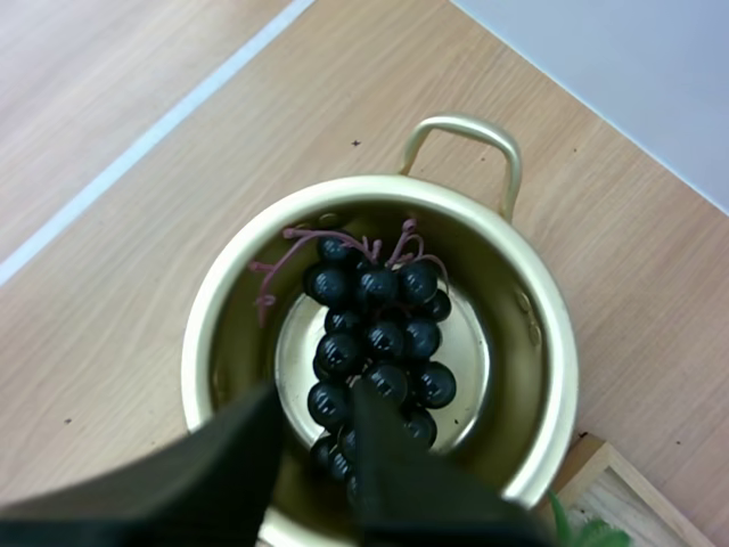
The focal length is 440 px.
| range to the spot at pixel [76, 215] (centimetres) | 29.0 |
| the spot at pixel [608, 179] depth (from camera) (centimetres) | 26.3 |
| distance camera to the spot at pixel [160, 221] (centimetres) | 28.3 |
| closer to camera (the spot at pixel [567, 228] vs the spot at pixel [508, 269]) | spot at pixel [508, 269] |
